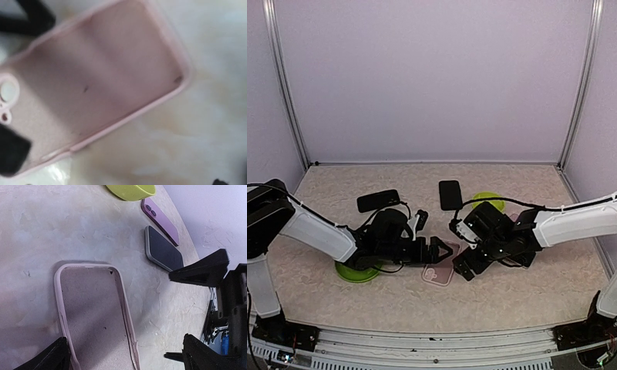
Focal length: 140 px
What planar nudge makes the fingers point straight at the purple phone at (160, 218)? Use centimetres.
right: 8.7 centimeters, up: 8.5 centimeters
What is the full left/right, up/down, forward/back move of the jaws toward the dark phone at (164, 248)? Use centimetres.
right: 8.0 centimeters, up: 2.5 centimeters, forward: 19.3 centimeters
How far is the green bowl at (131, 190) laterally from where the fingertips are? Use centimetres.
right: 1.1 centimeters
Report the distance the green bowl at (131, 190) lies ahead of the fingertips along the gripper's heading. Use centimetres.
15.5 centimeters
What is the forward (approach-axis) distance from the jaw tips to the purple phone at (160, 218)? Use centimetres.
26.7 centimeters
